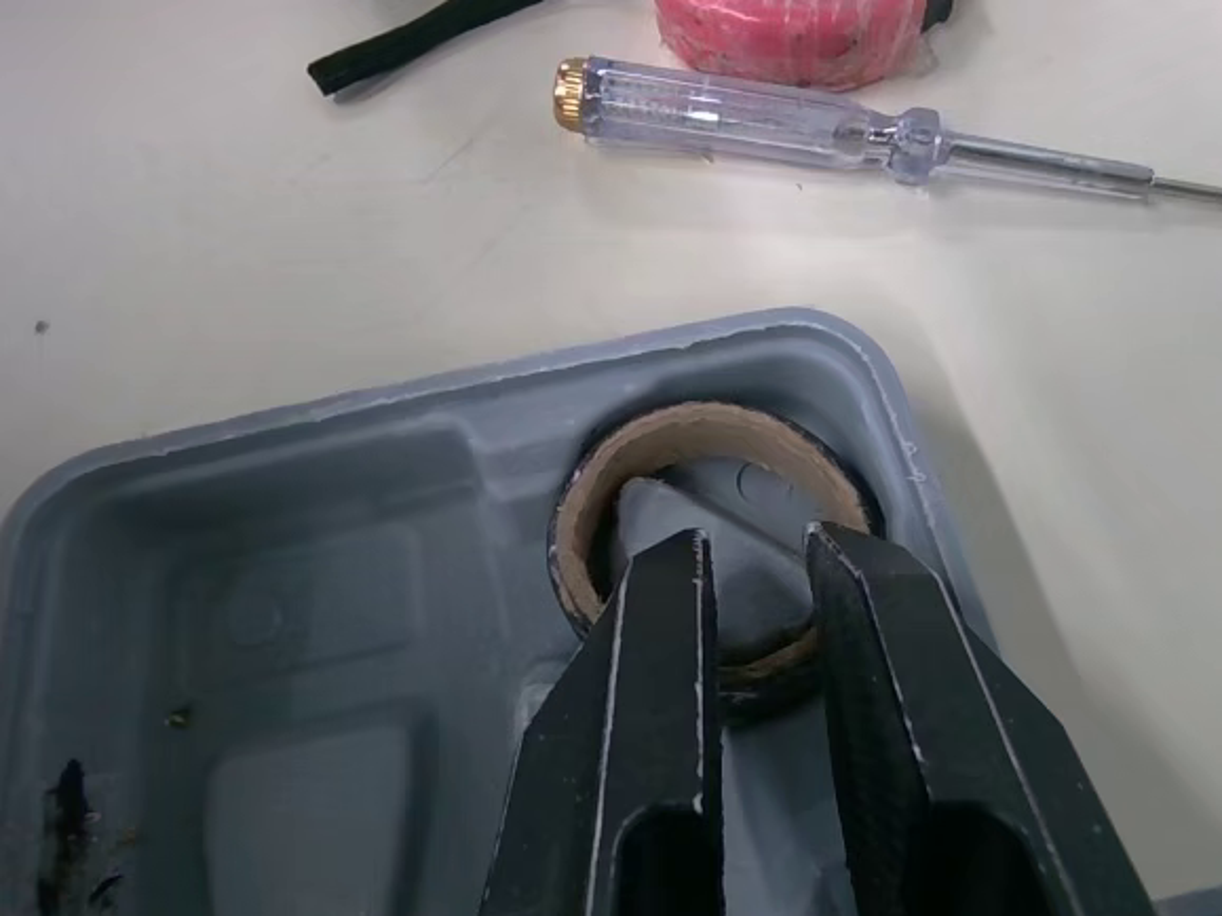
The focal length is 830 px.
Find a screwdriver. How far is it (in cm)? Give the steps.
Location: (606, 100)
Edge pixels: (915, 185), (927, 108)
Size in the image = sqrt((927 - 915)**2 + (185 - 108)**2) = 78 px
Physical size ~ 1.3 cm
Depth = focal length * physical size / size in the image = 830 * 1.3 / 78 = 13.8 cm
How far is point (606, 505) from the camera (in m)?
0.11
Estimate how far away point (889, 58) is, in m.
0.15
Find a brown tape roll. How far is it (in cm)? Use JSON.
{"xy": [691, 431], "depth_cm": 11.4}
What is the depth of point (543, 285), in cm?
13.4
